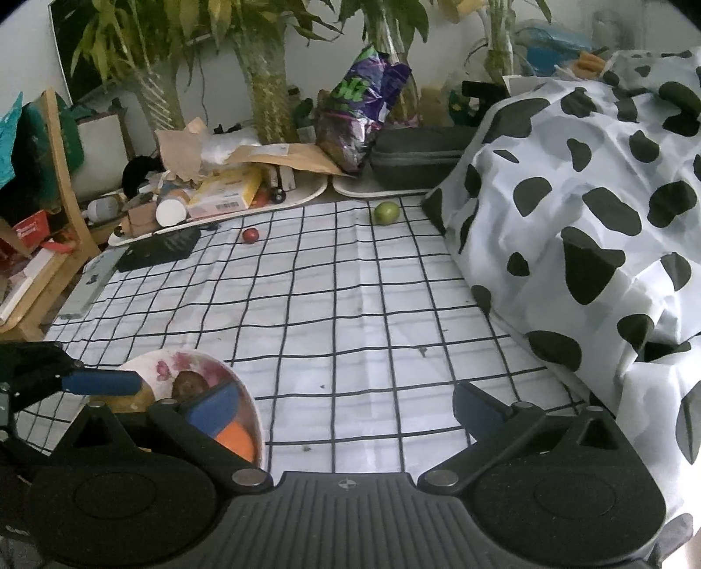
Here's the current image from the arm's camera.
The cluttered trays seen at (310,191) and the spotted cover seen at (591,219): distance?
39.5 cm

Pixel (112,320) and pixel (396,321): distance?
35.3 cm

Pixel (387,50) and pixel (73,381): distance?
61.2 cm

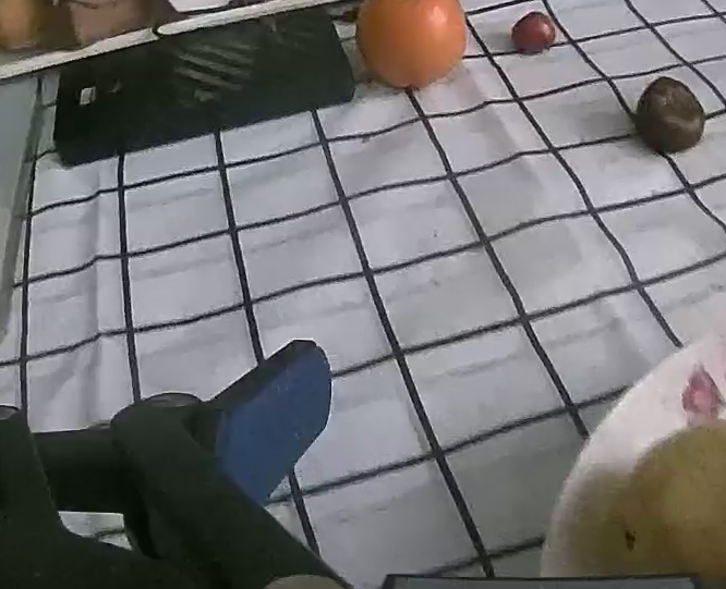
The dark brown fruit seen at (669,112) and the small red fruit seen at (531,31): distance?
9.1 cm

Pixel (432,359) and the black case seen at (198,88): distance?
18.1 cm

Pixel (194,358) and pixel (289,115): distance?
13.5 cm

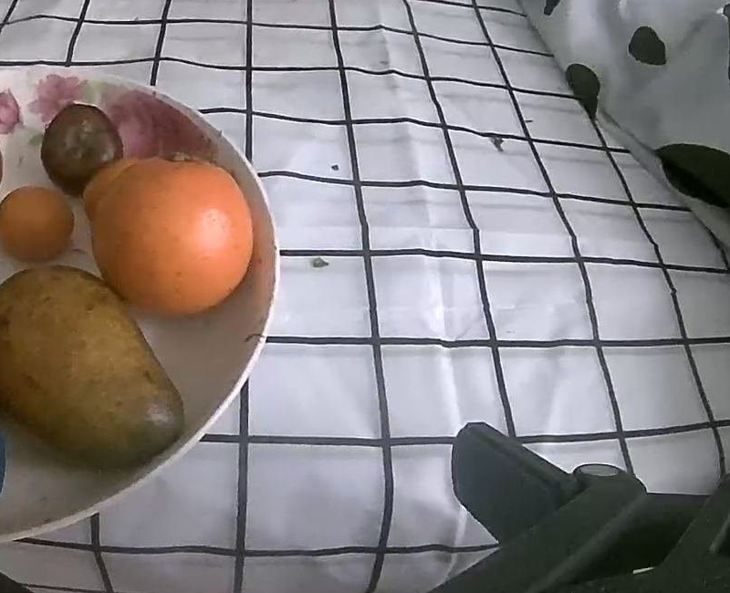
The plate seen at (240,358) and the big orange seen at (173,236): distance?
4.0 cm

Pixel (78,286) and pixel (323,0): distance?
25.4 cm

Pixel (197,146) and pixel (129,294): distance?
7.7 cm

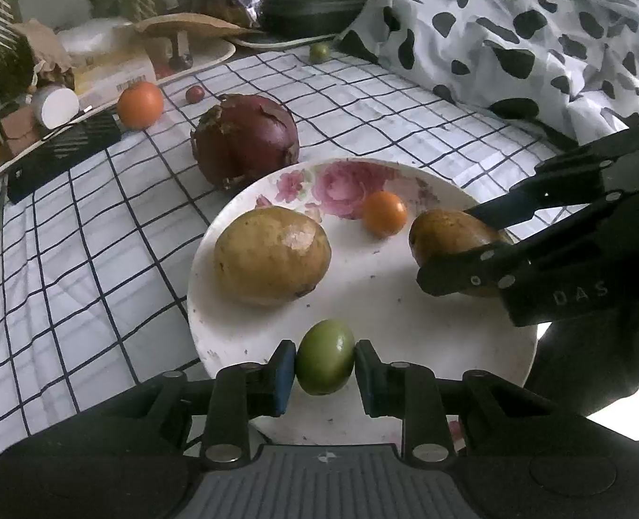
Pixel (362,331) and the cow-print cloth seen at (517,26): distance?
55.5 cm

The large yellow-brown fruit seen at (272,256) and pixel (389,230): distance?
9.1 cm

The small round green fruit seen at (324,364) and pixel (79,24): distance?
99.9 cm

